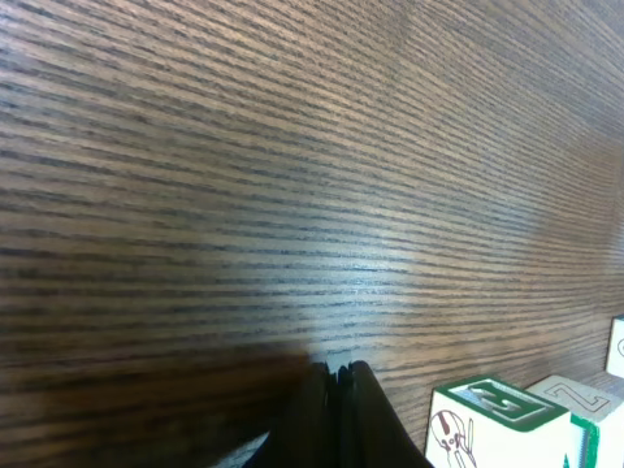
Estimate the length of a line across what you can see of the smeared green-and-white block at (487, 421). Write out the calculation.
Actual size: about 3.9 cm
Edges: (430, 421), (570, 421)
Apparent size = 570 - 430 = 140 px
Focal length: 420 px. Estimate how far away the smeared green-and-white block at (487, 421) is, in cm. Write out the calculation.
Depth = focal length * actual size / apparent size = 420 * 3.9 / 140 = 11.7 cm
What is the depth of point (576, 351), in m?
0.197
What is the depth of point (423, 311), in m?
0.121
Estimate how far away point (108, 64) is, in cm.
6.5
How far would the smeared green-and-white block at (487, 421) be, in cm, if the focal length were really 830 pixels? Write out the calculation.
Depth = focal length * actual size / apparent size = 830 * 3.9 / 140 = 23.1 cm
